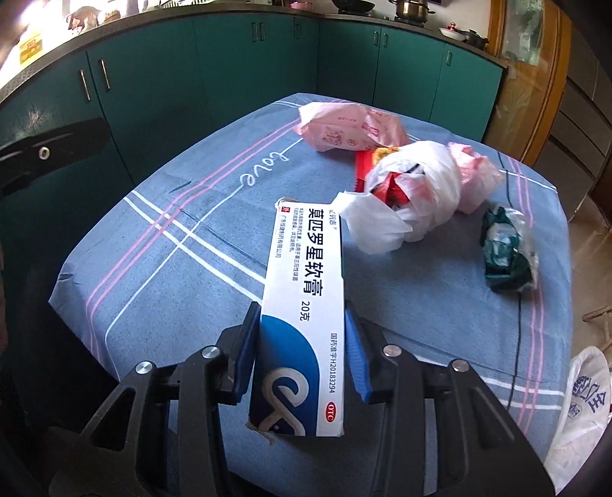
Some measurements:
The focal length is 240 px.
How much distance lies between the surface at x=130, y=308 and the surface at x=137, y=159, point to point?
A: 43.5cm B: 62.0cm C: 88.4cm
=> B
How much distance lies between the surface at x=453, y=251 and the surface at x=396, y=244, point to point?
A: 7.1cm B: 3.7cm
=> A
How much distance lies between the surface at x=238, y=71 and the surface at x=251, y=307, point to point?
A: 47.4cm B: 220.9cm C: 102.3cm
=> C
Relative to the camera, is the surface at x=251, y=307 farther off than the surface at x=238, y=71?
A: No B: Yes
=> A
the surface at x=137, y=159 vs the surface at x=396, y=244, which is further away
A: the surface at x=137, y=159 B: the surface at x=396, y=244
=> A
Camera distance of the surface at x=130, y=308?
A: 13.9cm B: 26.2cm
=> A
